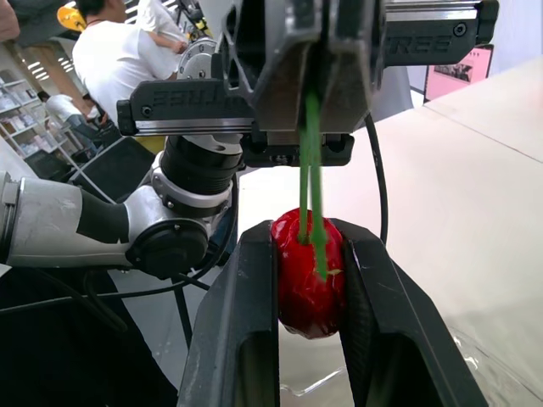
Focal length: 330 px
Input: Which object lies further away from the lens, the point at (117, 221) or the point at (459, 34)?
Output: point at (117, 221)
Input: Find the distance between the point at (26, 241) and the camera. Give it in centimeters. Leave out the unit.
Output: 22.6
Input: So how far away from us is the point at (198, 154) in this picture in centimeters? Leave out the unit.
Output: 23.7
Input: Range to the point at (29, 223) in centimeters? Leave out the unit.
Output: 22.7
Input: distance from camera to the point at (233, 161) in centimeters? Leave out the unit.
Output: 24.5
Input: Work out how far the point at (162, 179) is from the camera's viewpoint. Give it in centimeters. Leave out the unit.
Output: 25.9
